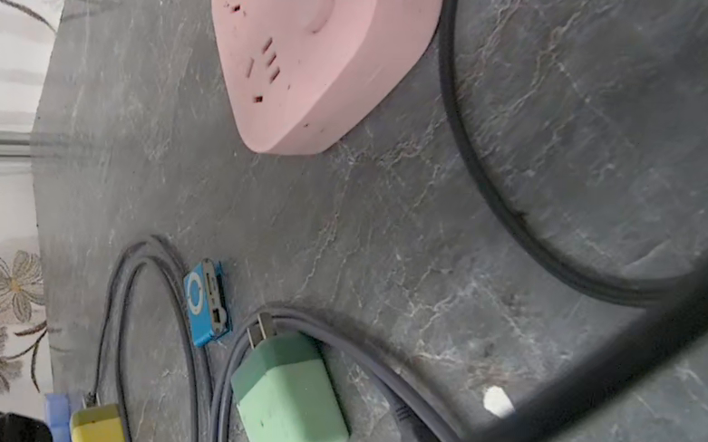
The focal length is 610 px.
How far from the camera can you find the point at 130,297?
453 mm

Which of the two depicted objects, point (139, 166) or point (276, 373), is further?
point (139, 166)

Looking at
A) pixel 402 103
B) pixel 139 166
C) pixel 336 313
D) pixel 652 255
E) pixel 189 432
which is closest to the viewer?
pixel 652 255

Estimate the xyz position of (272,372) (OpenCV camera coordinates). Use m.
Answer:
(-0.033, 0.056, 0.241)

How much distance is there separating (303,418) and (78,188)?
1.470ft

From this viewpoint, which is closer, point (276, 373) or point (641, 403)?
point (641, 403)

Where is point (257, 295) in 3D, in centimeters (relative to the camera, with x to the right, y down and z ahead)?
(-4.9, 3.5, 30.1)

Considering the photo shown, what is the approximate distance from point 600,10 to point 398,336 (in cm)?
11.0

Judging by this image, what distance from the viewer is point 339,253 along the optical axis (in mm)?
251

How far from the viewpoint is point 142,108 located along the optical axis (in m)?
0.42

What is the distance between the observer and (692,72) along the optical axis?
15.6 centimetres

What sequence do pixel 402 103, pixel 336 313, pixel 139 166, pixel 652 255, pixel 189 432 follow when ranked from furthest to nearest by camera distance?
pixel 139 166, pixel 189 432, pixel 336 313, pixel 402 103, pixel 652 255

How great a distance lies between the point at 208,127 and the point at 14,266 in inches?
24.79

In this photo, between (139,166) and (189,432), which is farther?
(139,166)

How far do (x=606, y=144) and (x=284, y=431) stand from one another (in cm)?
14.2

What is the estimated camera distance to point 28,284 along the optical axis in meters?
0.81

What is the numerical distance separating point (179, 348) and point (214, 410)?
66 mm

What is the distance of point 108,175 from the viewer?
0.49 m

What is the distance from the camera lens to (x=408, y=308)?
22.1 centimetres

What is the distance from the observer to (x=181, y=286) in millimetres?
370

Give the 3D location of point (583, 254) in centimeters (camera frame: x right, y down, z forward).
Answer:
(5.4, 0.8, 17.5)

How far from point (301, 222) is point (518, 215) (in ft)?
0.35

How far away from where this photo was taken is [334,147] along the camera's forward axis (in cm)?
25.0
